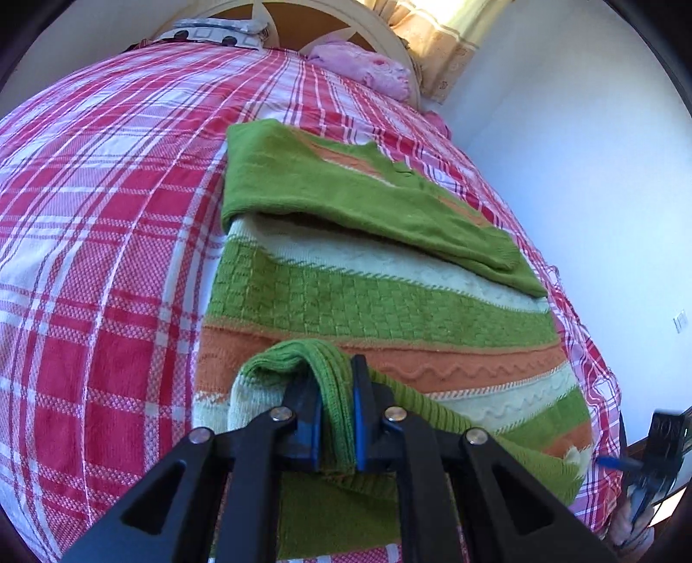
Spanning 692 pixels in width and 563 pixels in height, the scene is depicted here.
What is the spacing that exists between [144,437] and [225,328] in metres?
0.067

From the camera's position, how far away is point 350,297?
0.523ft

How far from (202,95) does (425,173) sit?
405 millimetres

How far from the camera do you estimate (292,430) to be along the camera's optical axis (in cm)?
7.3

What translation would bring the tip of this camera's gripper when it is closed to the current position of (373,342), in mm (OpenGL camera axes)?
(20, 8, -17)

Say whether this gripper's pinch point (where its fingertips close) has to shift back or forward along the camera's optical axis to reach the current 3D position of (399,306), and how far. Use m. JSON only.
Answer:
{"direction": "forward", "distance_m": 0.040}

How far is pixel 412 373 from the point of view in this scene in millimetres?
147

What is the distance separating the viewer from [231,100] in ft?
0.972

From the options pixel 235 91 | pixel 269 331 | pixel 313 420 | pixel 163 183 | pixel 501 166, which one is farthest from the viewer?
pixel 501 166

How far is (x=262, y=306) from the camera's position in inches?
5.12

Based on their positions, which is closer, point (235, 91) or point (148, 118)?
point (148, 118)

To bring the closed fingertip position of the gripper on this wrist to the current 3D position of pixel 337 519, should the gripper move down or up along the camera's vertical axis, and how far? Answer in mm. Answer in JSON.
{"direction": "down", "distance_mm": 65}

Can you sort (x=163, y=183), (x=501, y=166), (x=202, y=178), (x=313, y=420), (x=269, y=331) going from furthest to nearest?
(x=501, y=166)
(x=202, y=178)
(x=163, y=183)
(x=269, y=331)
(x=313, y=420)

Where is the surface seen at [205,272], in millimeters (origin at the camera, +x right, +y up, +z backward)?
(-82, 14, -148)

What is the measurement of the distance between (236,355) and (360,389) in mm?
57

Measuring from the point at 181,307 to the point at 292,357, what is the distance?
2.90 inches

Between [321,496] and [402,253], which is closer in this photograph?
[321,496]

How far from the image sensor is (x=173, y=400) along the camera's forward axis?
0.100 m

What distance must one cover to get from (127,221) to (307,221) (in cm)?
12.9

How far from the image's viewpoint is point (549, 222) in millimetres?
1198

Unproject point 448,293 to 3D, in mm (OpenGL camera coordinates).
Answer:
(88, 2, -200)

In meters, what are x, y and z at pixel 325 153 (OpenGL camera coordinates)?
(-0.014, 0.164, -0.274)

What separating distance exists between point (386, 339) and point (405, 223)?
4.12 inches

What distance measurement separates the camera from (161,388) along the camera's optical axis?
0.099 meters

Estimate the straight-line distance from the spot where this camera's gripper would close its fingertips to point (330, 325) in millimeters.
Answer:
23

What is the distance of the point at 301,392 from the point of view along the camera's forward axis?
92mm

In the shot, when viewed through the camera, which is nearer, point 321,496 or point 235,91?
point 321,496
